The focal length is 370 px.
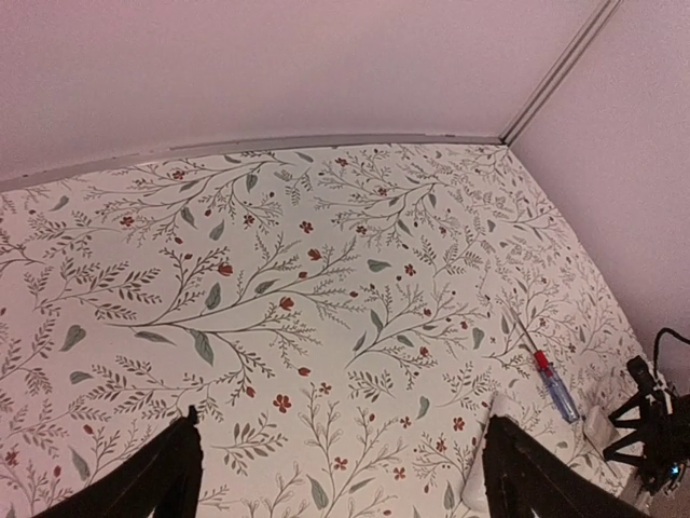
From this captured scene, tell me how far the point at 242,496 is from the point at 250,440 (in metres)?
0.052

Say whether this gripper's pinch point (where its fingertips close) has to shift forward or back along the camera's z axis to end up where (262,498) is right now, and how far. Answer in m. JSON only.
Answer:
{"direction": "forward", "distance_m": 0.170}

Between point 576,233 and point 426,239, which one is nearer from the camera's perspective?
point 426,239

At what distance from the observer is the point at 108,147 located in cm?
39.1

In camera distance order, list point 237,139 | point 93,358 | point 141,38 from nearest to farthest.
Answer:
point 93,358 < point 141,38 < point 237,139

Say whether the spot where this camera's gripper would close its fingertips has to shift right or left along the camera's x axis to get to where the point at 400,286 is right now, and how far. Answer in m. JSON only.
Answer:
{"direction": "right", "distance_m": 0.071}

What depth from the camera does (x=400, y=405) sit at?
358 mm

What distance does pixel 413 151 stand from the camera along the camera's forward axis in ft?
2.046

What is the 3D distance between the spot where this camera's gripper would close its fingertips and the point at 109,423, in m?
0.270

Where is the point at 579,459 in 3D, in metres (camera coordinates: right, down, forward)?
(0.334, 0.288, 0.387)

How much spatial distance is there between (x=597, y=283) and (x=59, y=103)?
0.937 metres

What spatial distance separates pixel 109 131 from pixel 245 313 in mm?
284

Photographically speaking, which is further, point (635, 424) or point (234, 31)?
point (635, 424)

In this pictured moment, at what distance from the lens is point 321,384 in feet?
1.123

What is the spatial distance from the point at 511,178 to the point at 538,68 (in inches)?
10.35

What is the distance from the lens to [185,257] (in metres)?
0.365

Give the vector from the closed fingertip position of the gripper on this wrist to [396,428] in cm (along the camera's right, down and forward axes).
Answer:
(5.5, 12.5, 24.7)

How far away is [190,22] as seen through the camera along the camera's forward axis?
1.040 ft

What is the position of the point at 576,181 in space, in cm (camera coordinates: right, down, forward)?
(54.3, -16.6, 72.3)

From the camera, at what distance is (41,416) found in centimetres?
22.5

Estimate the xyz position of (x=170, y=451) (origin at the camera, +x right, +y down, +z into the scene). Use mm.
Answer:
(-42, 48, 74)

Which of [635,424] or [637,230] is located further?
[637,230]

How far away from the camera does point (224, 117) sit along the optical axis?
45.2 centimetres

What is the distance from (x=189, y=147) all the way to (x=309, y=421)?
37.0 centimetres

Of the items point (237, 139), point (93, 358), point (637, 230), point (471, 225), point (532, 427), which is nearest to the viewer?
point (93, 358)

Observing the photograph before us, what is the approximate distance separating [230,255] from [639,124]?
0.811 m

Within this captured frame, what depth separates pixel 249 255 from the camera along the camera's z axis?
15.58 inches
